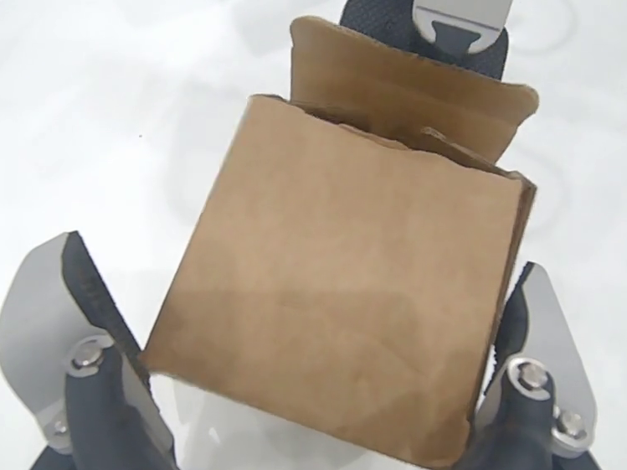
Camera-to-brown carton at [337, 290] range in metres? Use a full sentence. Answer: From the viewpoint of this photo, the brown carton at [337, 290] is 0.101 m away.
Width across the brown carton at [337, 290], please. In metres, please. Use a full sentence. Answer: The real-world width of the brown carton at [337, 290] is close to 0.082 m.
